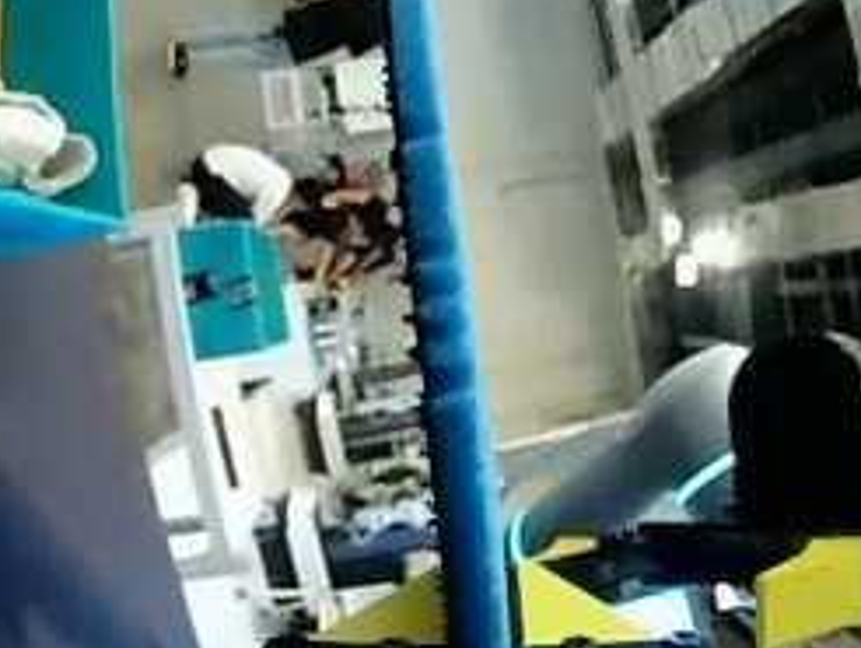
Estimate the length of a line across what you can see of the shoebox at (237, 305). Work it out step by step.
Real size ≈ 29.0 cm
Edge pixels: (227, 220), (244, 356)
Apparent size = √((244 − 227)² + (356 − 220)²) = 137 px
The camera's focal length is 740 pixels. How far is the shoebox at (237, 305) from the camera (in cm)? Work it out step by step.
Distance from the camera = focal length × real size / apparent size = 740 × 29.0 / 137 = 156.6 cm
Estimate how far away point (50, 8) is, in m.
0.634
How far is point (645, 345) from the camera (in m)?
8.568
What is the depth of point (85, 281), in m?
0.829
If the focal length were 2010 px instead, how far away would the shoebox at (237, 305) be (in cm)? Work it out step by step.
Distance from the camera = focal length × real size / apparent size = 2010 × 29.0 / 137 = 425.5 cm
